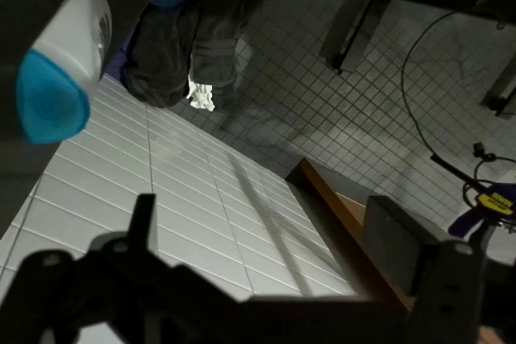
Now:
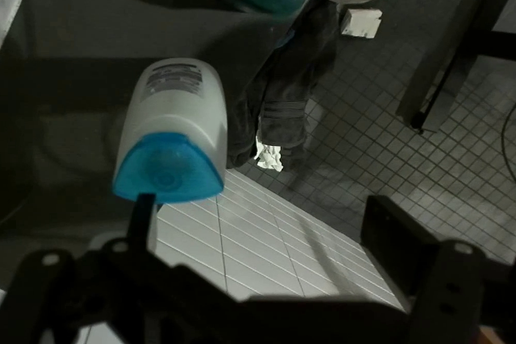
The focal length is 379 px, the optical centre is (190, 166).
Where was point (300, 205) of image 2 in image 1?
[231, 143]
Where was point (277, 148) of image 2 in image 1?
[208, 87]
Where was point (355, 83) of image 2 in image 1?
[283, 23]
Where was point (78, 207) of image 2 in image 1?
out of view
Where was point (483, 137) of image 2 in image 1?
[392, 78]
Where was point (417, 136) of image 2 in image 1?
[337, 76]
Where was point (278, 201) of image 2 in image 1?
[210, 140]
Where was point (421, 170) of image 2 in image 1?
[339, 110]
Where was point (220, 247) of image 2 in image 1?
[150, 178]
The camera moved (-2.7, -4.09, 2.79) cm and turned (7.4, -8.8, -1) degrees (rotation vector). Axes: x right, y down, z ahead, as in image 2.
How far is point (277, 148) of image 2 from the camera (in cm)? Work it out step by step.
Match in image 1: (208, 87)
Lens distortion: small
With the camera's turn undone = (208, 87) rotated by (-7.4, 8.8, 1) degrees = (267, 137)
Shift in y = 137 − 148 = -11 px
Pixels from centre = 137 − 166 = -29 px
Depth = (focal length × move down − pixels from centre × move ahead) ÷ shift = (379 × (-4.09) − (-29) × 2.79) ÷ (-11) = (-1550.11 − (-80.91)) ÷ (-11) = -1469.2 ÷ (-11) = 133.6 cm
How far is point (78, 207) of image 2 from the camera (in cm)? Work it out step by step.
Match in image 1: out of view, so can't triangulate
Estimated depth ≈ 40.4 cm
